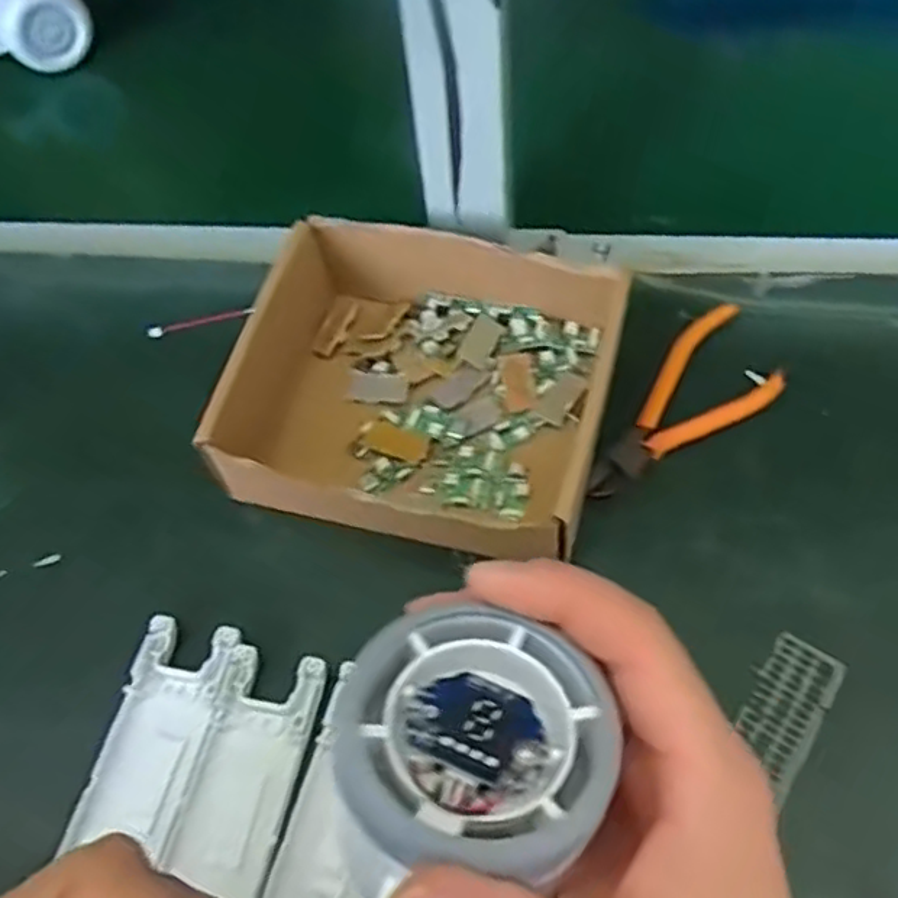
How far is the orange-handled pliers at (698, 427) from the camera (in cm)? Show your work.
Opposite edges: (588, 496), (779, 370)
True size parallel to the image plane ≈ 11.1 cm
Size in pixels = √((779 - 588)² + (496 - 370)²) = 229 px
Focal length ≈ 840 px
Distance = focal length · true size / size in pixels = 840 · 11.1 / 229 = 40.7 cm
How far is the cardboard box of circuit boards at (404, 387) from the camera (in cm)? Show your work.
Opposite edges: (234, 345), (599, 426)
True size parallel to the image plane ≈ 17.4 cm
Size in pixels = √((599 - 234)² + (426 - 345)²) = 374 px
Distance = focal length · true size / size in pixels = 840 · 17.4 / 374 = 39.1 cm
